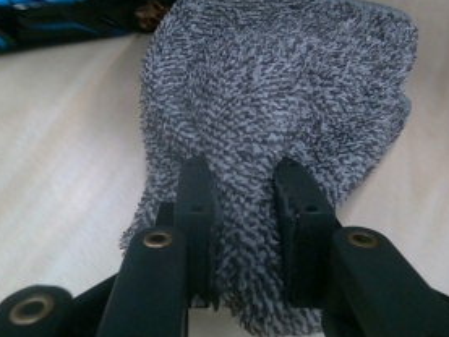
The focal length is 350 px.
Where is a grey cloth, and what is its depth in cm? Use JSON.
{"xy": [279, 60], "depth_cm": 11.6}
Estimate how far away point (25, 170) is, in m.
0.134
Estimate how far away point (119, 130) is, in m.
0.149
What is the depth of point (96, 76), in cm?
15.9
